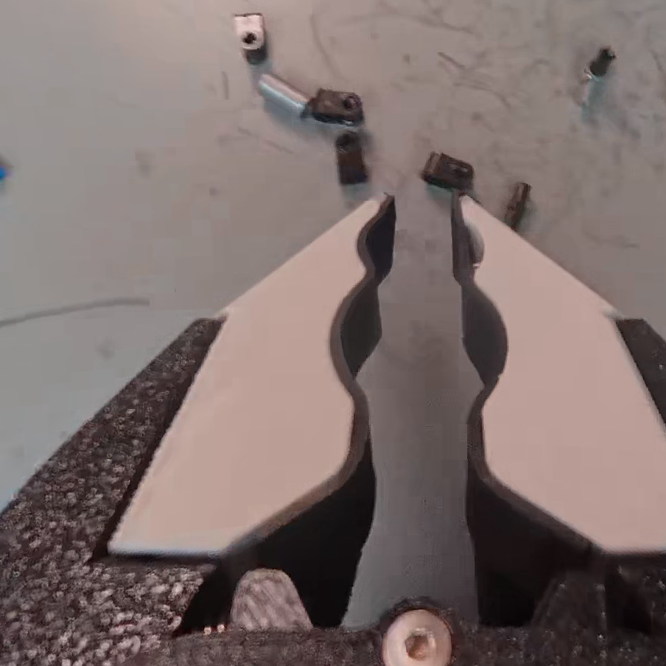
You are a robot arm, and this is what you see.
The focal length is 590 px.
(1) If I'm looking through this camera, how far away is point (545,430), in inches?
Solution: 3.0 inches
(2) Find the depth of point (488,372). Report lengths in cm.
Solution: 10.5 centimeters
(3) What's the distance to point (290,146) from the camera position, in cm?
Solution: 18.3 centimeters
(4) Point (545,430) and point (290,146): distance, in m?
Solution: 0.135 meters
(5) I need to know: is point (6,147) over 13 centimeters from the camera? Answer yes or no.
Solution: yes
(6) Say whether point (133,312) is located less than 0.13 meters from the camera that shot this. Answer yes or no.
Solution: no
